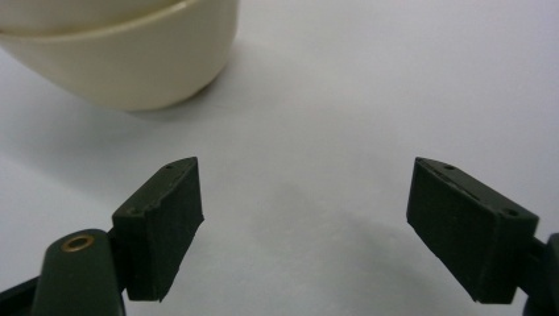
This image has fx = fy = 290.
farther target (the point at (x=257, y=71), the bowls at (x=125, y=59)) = point at (x=257, y=71)
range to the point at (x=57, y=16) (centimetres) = 10
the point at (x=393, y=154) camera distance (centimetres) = 14
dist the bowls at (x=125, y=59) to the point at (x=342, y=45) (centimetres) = 13
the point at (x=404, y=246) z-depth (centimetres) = 12
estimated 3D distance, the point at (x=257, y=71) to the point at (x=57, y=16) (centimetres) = 10
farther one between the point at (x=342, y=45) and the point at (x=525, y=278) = point at (x=342, y=45)
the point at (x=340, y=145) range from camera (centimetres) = 15
